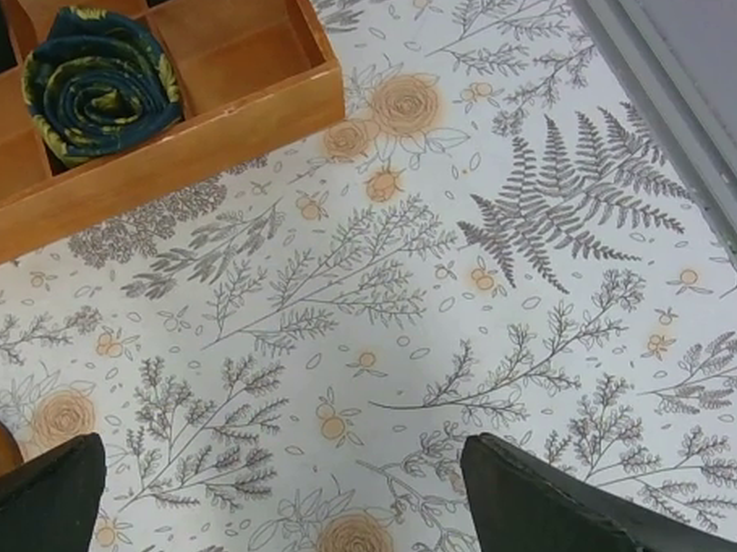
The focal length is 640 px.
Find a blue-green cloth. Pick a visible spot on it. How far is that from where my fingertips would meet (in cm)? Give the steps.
Where the fingertips would meet: at (283, 450), depth ≈ 14.9 cm
Blue-green cloth: at (102, 89), depth ≈ 37.1 cm
Ahead = object depth − fingertip depth = 37.1 − 14.9 = 22.2 cm
Right of the fingertips ≈ -10.7 cm
Down from the fingertips ≈ -18.5 cm
Distance = √(ahead² + right² + down²) = √(22.2² + (-10.7)² + (-18.5)²) = 30.8 cm
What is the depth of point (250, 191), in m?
0.388
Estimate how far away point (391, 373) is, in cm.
34.7
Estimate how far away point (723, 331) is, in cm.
32.7
